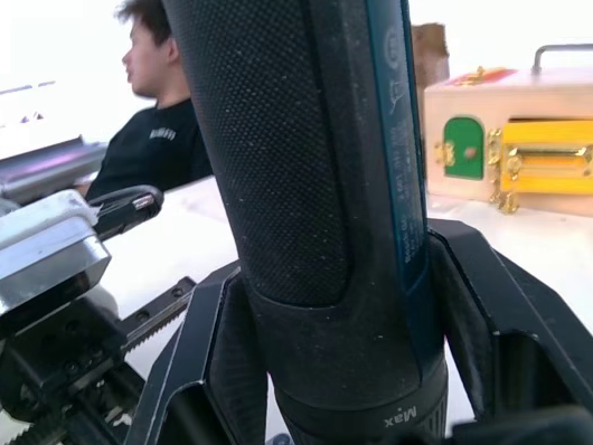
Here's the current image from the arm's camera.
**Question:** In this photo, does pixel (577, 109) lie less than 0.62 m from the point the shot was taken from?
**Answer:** Yes

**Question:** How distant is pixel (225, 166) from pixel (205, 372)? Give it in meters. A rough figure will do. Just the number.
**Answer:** 0.03

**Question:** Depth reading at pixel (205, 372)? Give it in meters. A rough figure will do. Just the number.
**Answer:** 0.06

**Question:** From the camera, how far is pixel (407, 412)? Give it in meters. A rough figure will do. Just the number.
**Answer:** 0.08

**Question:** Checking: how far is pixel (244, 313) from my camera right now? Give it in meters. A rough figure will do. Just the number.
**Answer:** 0.08

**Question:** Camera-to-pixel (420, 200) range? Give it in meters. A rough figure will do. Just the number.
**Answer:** 0.07

